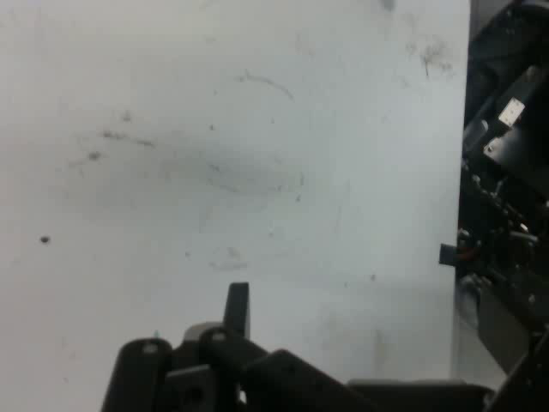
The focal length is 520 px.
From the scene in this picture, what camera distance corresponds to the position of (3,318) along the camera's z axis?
443 mm

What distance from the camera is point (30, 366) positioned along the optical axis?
1.433 ft

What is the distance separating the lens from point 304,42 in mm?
491

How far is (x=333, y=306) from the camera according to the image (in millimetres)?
447

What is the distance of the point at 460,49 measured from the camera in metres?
0.492

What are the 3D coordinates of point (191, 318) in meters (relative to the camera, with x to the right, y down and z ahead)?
(-0.071, 0.097, 0.445)

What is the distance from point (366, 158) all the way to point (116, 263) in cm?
24.1

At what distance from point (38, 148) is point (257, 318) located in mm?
248

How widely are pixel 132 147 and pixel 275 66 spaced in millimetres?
152

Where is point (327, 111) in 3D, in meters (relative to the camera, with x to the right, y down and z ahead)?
(0.048, -0.087, 0.479)

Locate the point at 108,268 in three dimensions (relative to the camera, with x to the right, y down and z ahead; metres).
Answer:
(-0.144, 0.055, 0.452)

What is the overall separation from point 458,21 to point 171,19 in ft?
0.890

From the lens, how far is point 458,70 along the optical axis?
0.487 metres

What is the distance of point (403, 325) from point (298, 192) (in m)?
0.146

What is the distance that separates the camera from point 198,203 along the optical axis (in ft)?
1.519

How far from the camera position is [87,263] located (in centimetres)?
45.3

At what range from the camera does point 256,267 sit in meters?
0.453

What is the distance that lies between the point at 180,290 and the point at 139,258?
46 mm
